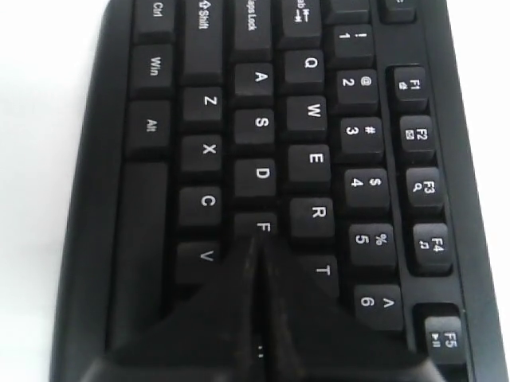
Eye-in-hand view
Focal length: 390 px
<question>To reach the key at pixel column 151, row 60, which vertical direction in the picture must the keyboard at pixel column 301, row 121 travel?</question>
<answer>up</answer>
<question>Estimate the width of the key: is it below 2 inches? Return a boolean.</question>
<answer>True</answer>
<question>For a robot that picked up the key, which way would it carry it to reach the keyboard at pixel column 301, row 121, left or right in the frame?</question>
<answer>right</answer>
